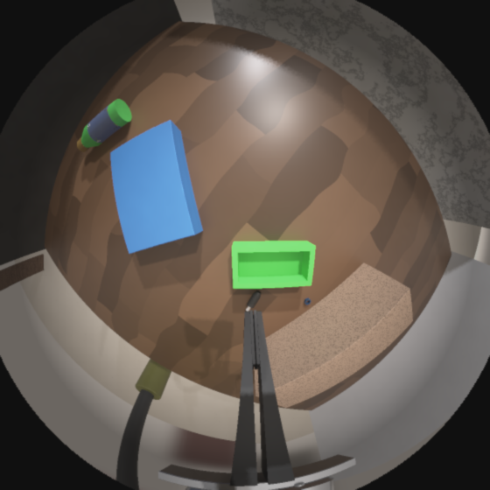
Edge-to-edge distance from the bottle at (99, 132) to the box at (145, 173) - 55 mm
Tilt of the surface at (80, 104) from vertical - 0°
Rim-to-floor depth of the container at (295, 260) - 25 mm
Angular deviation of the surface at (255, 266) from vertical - 90°
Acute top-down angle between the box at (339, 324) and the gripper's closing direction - 41°
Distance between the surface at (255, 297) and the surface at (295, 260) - 77 mm
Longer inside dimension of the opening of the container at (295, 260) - 88 mm
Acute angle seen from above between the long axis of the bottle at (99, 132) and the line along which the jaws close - 20°
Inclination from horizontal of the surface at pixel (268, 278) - 86°
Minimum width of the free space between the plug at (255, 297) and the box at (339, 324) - 69 mm
